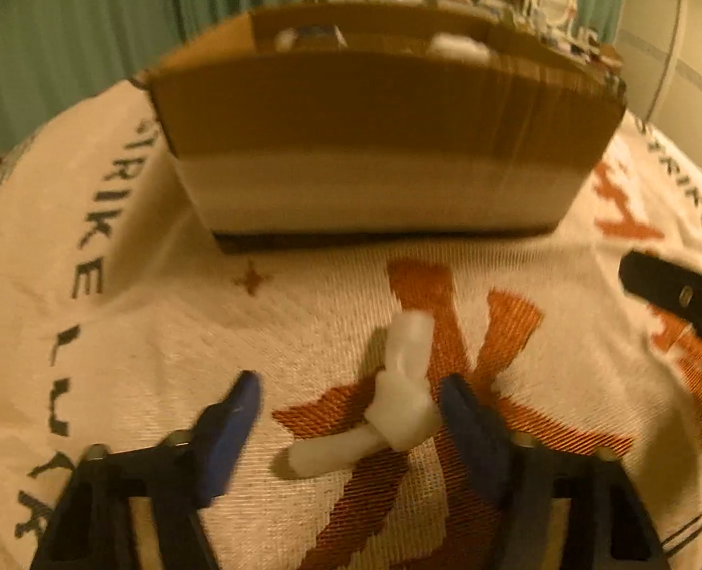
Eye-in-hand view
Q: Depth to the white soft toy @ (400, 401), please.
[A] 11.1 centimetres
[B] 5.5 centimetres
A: [A]
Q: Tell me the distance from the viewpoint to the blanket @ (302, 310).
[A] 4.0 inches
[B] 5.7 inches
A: [B]
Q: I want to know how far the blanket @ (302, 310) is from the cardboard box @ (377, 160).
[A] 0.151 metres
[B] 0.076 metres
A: [B]
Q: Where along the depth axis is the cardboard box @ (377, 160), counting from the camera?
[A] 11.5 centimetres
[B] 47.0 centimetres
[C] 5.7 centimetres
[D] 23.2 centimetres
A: [A]
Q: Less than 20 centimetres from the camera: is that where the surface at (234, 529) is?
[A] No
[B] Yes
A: [B]
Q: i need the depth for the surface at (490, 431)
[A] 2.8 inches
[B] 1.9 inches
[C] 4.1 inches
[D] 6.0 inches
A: [A]
